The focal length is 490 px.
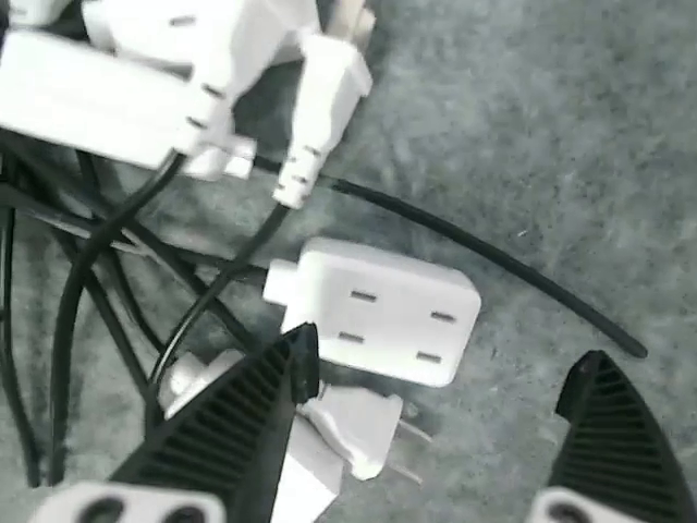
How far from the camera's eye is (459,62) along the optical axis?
0.458 ft

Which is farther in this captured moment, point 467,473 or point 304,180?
point 467,473

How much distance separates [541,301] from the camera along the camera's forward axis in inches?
6.06

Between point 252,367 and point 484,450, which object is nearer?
point 252,367

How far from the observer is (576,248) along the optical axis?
150 millimetres

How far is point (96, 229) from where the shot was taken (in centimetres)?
13.6

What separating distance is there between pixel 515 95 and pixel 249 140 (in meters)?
0.076

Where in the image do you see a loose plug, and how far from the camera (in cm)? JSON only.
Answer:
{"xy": [354, 426], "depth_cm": 14.7}

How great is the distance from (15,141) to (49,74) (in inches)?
1.29

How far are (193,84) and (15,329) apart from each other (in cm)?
10.9

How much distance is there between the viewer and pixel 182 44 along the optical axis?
11.5cm

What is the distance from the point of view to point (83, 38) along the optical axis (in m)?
0.130

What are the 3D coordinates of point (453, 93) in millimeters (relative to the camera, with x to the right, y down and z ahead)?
(31, -46, 141)

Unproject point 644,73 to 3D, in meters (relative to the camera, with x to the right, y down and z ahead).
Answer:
(0.084, -0.051, 0.139)

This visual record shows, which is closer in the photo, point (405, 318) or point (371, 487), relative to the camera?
point (405, 318)

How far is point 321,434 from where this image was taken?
149 millimetres

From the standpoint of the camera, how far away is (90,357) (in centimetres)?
16.3

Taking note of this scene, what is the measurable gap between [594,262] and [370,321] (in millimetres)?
72
